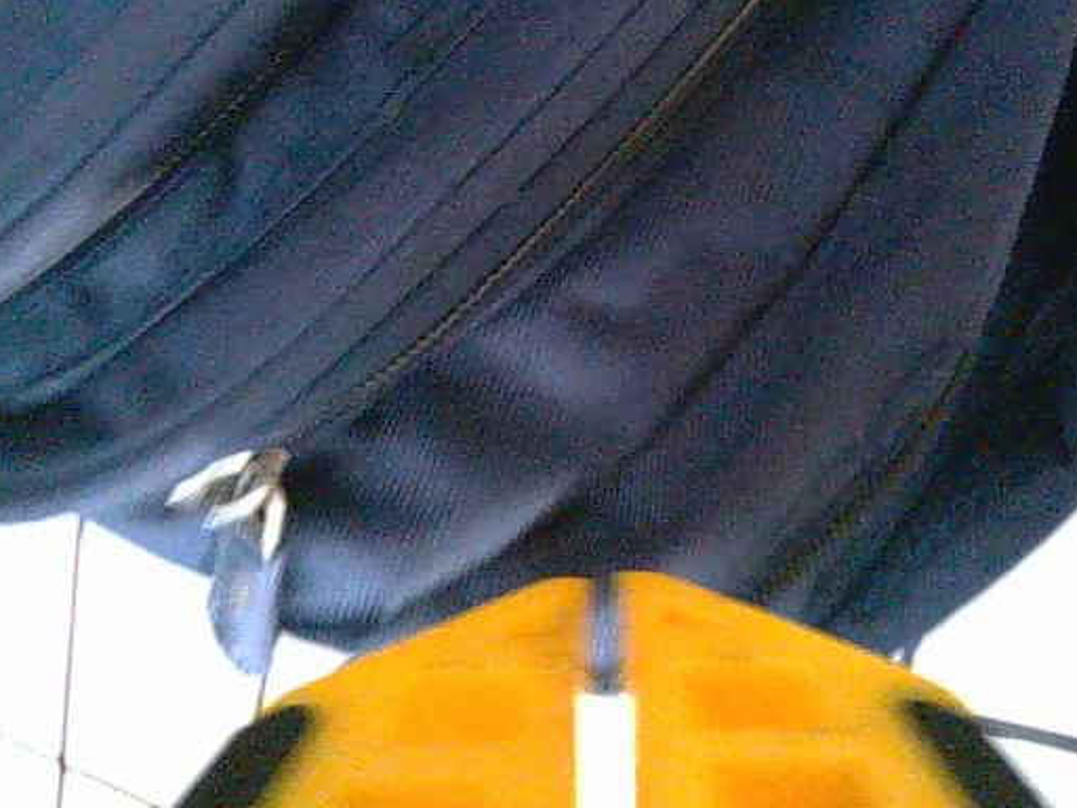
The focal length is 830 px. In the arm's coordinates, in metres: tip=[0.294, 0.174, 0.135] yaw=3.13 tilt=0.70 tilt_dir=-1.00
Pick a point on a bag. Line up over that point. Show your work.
Bag: at (703, 188)
Spot straight below the gripper: (779, 513)
Error right in the image: about -0.011 m
Error up in the image: about 0.069 m
Image right, in the arm's axes = (cos(yaw), sin(yaw)) = (cos(3.13), sin(3.13)) = (-1.000, 0.012)
Image up, in the arm's axes = (-sin(yaw), cos(yaw)) = (-0.012, -1.000)
Move = error right * image right + error up * image up = -0.011 * (-1.000, 0.012) + 0.069 * (-0.012, -1.000) = (0.010, -0.069) m
Goal = tip + move = (0.294, 0.174) + (0.010, -0.069) = (0.304, 0.105) m
Distance to move = sqrt(0.010^2 + (-0.069)^2) = 0.070 m
Lined up already (within 0.02 m)? 0.070 >= 0.02, so no
